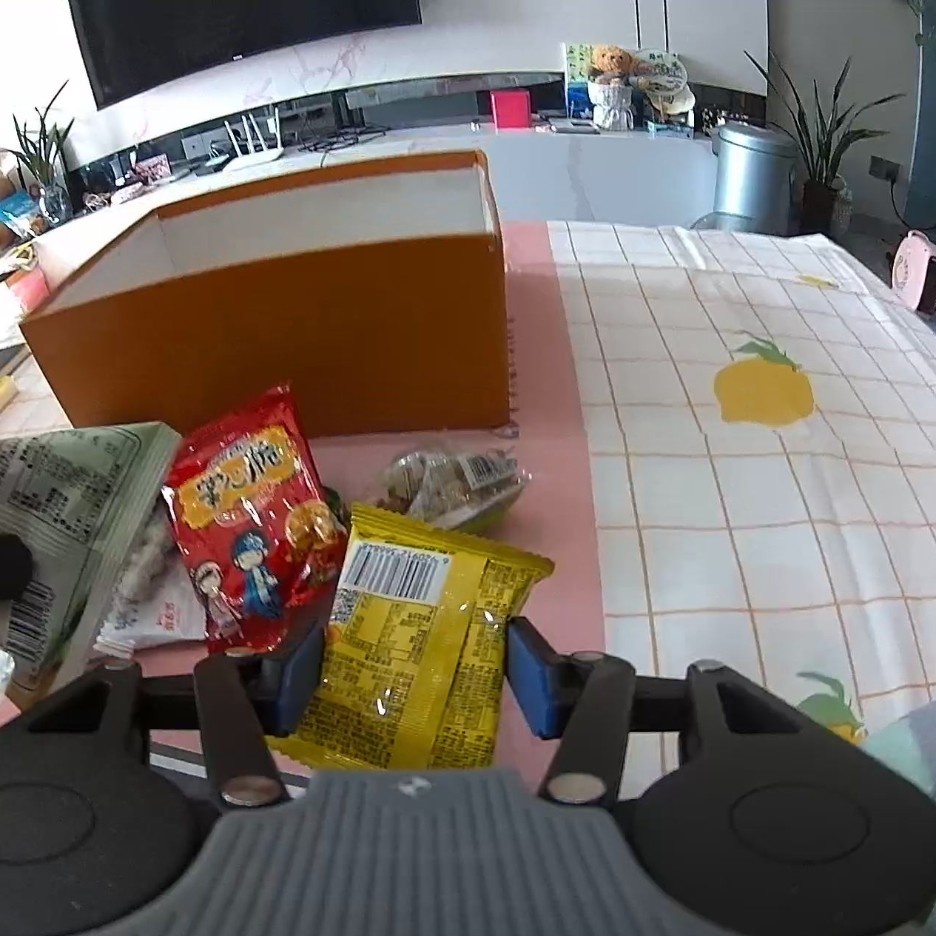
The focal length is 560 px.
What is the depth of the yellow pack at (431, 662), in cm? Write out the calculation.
Actual size ≈ 4.6 cm
Opposite edges: (327, 629), (501, 685)
Size in the image = √((501 − 327)² + (685 − 629)²) = 183 px
Distance = focal length × actual size ÷ size in the image = 560 × 4.6 ÷ 183 = 14.1 cm
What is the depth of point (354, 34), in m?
1.310
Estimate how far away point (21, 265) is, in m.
1.600
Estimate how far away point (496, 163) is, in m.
1.431
